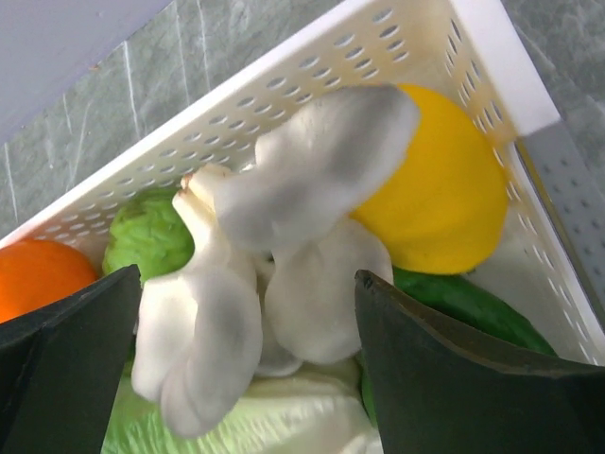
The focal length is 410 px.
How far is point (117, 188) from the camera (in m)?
0.199
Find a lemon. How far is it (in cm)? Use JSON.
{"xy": [435, 212], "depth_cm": 15.2}
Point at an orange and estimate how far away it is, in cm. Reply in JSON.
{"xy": [37, 270], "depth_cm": 19.6}
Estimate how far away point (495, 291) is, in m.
0.192
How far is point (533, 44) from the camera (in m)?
0.182
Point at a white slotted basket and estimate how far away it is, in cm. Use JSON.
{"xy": [360, 32], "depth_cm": 14.7}
